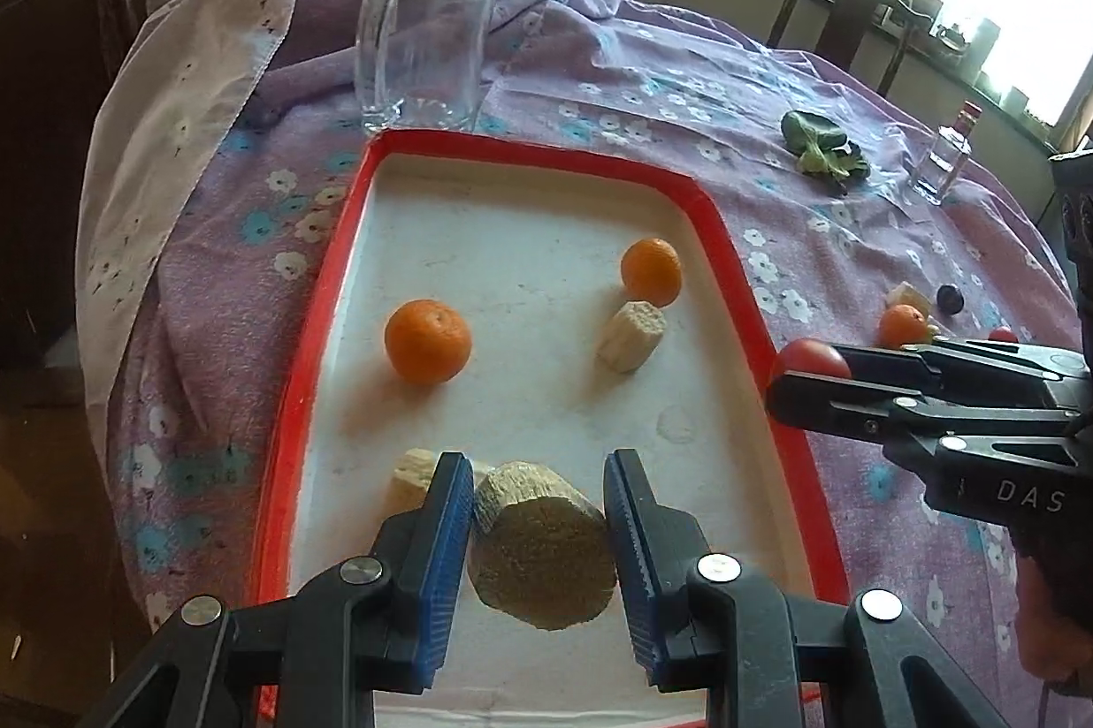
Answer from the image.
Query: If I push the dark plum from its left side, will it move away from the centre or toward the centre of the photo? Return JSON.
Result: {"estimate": "away from the centre"}
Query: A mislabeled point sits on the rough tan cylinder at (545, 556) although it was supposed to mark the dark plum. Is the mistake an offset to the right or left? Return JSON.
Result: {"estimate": "left"}
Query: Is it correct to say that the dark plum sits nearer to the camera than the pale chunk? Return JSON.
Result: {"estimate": "no"}
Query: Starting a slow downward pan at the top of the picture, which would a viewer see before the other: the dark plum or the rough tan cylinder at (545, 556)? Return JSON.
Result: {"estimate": "the dark plum"}
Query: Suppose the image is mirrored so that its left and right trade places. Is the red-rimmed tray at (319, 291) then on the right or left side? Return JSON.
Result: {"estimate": "right"}
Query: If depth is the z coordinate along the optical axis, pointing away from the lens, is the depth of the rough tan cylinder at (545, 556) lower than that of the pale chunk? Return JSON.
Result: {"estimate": "yes"}
